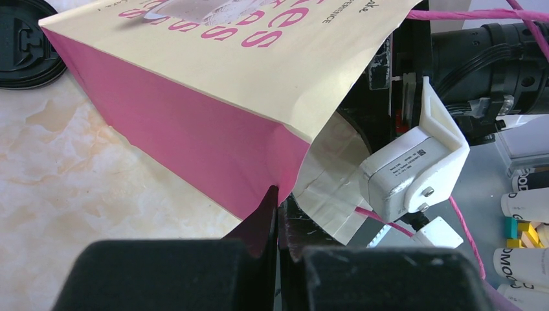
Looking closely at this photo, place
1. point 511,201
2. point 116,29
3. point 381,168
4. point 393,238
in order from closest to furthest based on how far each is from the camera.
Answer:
point 381,168 < point 116,29 < point 393,238 < point 511,201

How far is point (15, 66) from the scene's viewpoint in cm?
25.1

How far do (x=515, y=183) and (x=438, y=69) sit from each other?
0.748m

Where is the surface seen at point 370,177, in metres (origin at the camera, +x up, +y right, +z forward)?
(-0.011, 0.047, 0.142)

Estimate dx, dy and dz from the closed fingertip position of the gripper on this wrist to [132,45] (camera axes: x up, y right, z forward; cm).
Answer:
(8.4, -8.6, 1.3)

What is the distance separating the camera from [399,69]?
0.589 ft

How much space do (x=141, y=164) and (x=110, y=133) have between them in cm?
4.6

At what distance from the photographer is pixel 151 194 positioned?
311 millimetres

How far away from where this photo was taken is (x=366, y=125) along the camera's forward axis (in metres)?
0.238

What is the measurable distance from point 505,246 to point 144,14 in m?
0.850

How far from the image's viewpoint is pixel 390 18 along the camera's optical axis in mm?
121

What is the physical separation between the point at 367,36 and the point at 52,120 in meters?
0.310

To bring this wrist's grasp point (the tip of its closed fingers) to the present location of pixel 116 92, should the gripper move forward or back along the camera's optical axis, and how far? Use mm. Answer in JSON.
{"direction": "forward", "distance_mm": 51}

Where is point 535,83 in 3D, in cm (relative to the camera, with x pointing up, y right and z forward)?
(4.1, 14.7, 15.8)

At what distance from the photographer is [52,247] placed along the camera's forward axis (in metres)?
0.261

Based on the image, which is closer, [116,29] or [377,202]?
[377,202]

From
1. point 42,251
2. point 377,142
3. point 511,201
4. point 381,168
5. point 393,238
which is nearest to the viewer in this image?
point 381,168

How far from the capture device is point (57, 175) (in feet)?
0.893

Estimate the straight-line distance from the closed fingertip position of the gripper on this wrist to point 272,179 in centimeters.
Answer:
2.4

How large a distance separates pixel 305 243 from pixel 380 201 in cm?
8.0

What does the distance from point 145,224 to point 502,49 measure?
1.111 ft

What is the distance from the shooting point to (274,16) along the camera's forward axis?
147 millimetres

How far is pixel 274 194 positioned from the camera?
4.97 inches

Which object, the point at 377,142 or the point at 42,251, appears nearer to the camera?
the point at 377,142

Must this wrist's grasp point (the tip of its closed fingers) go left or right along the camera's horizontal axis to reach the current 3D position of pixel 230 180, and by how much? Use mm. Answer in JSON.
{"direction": "left", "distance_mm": 28}

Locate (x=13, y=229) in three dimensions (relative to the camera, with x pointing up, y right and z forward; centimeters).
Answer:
(-6.6, -24.0, 25.0)

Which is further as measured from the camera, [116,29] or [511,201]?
[511,201]
